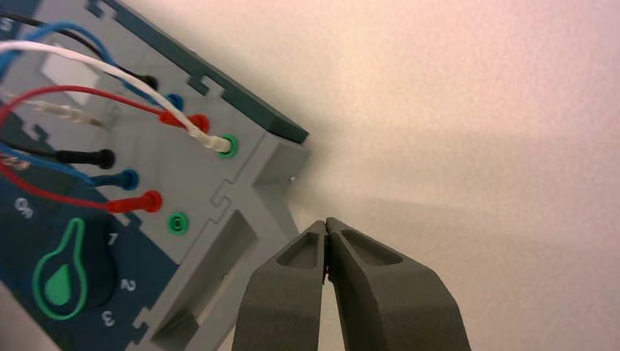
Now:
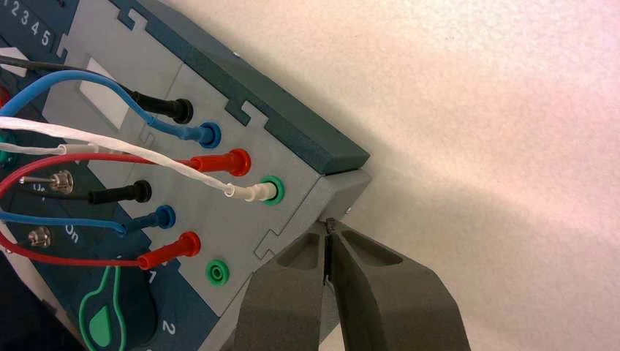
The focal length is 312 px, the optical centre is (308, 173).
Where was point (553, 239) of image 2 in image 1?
[258, 59]
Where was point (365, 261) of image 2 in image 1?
on the gripper
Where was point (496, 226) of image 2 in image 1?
[227, 67]
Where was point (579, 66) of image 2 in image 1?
out of view
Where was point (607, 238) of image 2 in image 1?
[281, 44]
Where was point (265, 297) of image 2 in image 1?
on the gripper
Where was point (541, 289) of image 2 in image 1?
[263, 93]
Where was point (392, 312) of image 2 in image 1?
on the gripper
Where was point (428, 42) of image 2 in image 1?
out of view
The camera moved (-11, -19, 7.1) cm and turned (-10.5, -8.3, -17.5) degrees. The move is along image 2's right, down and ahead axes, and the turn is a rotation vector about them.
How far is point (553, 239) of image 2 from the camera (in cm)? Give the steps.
In image 1: (258, 59)
Lens distortion: small
With the camera's turn undone = (258, 59) rotated by (10.5, 8.3, 17.5) degrees = (349, -14)
Disparity in y = -14 - 239 = -253 px
Pixels from centre = -14 - 173 = -187 px
Depth = (focal length * move down - pixels from centre * move ahead) / disparity = (312 * (-19) - (-187) * 7.1) / (-253) = (-5928 - (-1327.7)) / (-253) = -4600.3 / (-253) = 18.2 cm
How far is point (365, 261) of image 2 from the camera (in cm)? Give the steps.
In image 1: it moves with the camera, so can't triangulate
Depth ~ 9.3 cm
